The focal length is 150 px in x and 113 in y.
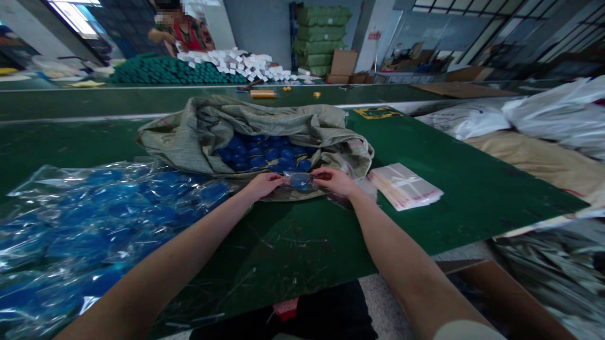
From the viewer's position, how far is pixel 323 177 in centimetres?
43.9

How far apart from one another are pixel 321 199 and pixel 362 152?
0.220m

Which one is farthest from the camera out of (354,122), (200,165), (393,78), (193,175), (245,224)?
(393,78)

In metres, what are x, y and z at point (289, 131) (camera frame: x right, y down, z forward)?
(-0.065, -0.201, 0.550)

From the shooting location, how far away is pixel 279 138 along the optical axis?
580 millimetres

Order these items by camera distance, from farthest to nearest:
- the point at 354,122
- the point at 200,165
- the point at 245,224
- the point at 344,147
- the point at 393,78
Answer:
1. the point at 393,78
2. the point at 354,122
3. the point at 344,147
4. the point at 200,165
5. the point at 245,224

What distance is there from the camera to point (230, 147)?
50.2 cm

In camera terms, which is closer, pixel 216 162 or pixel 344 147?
pixel 216 162

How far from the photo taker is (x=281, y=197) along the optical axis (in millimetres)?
394

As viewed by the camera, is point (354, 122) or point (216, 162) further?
point (354, 122)

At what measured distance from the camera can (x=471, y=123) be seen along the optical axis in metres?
0.822

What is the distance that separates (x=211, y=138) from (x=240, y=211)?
30.7 centimetres

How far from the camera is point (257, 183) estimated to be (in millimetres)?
352

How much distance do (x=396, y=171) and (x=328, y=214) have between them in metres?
0.269

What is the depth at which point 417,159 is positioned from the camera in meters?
0.565

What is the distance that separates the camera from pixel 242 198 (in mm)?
320

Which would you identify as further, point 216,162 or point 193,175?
point 193,175

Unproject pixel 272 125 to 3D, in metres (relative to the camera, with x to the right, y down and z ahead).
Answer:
(-0.121, -0.222, 0.523)

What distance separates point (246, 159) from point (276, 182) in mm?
192

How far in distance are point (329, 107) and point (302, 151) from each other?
38.9 cm

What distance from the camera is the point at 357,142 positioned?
1.446ft

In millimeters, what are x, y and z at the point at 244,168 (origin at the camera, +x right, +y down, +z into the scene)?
(-199, -14, 469)

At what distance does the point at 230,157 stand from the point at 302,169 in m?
0.230
